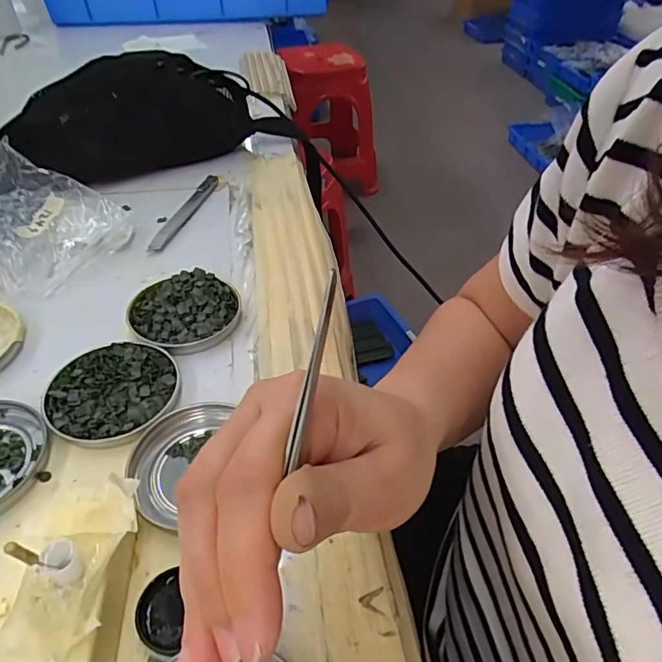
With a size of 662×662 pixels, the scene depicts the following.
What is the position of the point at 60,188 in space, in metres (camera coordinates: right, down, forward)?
(-0.230, -0.122, 0.442)

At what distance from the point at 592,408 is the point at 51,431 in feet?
0.929

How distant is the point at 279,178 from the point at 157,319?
9.19 inches

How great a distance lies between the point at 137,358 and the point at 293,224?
0.200 metres

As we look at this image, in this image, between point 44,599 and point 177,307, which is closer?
point 44,599

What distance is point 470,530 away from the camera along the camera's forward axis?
299mm

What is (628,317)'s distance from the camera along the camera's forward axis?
20.5 centimetres

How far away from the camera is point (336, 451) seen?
0.574 ft

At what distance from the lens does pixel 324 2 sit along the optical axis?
3.466ft

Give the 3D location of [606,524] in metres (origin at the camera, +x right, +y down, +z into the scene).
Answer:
(0.100, 0.071, 0.190)

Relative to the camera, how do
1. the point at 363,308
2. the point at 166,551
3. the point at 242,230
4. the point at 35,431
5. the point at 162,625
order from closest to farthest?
the point at 162,625 < the point at 166,551 < the point at 35,431 < the point at 242,230 < the point at 363,308

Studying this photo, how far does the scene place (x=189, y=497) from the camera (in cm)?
15.3

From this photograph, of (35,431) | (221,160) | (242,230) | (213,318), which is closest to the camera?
(35,431)

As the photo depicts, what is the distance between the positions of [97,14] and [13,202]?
84.4 cm

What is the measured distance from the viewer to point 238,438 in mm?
162

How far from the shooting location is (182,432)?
304 mm

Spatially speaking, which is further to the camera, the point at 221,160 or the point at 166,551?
the point at 221,160

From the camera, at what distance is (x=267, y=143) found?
1.986 feet

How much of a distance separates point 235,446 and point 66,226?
35.0cm

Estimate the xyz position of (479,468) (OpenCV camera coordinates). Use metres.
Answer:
(0.080, 0.075, 0.281)

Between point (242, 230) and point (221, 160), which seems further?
point (221, 160)

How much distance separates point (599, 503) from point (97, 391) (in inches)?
10.91

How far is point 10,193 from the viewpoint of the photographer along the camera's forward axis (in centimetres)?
44.8
